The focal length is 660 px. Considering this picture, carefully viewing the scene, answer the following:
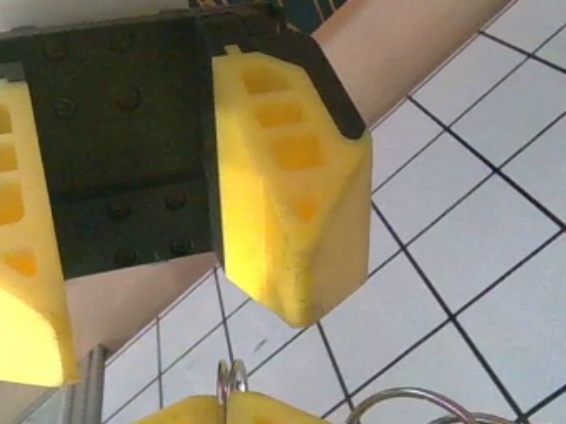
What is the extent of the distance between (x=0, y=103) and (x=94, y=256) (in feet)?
0.197

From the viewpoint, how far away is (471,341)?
0.474 m

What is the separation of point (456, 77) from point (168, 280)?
0.435 meters

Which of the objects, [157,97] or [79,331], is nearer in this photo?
[157,97]

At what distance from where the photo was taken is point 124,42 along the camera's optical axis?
0.156 meters

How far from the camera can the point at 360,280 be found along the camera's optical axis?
0.133 metres

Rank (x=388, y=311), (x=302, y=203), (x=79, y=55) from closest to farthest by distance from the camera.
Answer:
(x=302, y=203) < (x=79, y=55) < (x=388, y=311)

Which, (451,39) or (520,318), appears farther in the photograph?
(451,39)

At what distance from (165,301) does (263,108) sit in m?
0.772

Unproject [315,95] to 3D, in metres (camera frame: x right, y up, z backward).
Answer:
(0.007, 0.025, -0.142)

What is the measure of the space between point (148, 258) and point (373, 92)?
2.146 feet

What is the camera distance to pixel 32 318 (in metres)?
0.098

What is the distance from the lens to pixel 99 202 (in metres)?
0.171

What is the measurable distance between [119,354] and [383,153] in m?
0.417

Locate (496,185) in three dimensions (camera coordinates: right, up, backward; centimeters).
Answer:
(17.3, 2.2, -55.7)

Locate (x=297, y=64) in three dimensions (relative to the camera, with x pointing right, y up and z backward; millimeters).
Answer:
(3, 34, -149)

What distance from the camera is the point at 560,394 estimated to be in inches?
16.02

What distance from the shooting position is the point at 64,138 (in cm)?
16.1

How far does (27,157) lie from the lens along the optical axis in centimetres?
11.9

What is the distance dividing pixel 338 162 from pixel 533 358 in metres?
0.355

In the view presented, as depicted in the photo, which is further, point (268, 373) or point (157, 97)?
point (268, 373)

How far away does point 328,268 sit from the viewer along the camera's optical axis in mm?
119

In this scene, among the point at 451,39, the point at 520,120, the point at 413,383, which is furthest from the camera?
the point at 451,39
